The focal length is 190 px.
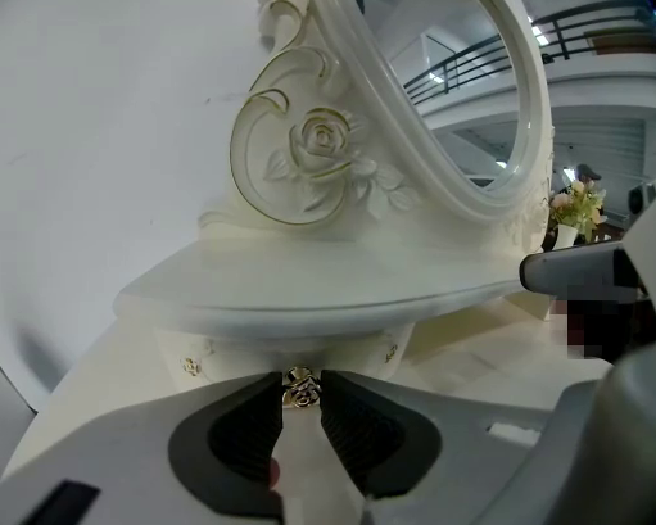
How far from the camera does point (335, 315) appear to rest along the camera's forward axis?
0.281 ft

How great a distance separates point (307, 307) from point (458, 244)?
286 millimetres

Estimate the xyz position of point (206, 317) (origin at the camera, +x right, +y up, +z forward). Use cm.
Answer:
(-5.1, -2.3, 7.0)

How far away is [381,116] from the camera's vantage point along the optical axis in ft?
0.563

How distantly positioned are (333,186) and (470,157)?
24.0cm

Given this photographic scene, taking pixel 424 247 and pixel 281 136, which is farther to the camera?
pixel 424 247

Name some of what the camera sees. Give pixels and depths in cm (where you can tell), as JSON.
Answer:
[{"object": "small gold rose-shaped knob", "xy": [302, 385], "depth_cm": 9.4}, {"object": "raised cream shelf", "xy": [316, 284]}]

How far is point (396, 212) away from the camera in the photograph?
223mm

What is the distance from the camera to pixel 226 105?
164 millimetres

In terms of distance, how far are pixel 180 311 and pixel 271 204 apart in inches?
5.28

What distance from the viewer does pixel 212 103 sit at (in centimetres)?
15.8

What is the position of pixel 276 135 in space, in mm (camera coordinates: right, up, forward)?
(-43, 115, 154)

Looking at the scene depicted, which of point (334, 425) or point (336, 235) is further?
point (336, 235)

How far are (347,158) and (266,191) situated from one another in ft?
0.273

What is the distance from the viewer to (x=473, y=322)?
9.49 inches

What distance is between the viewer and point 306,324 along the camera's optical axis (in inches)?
3.34

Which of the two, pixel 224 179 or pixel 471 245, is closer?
pixel 224 179

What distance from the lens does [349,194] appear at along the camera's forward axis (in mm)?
197
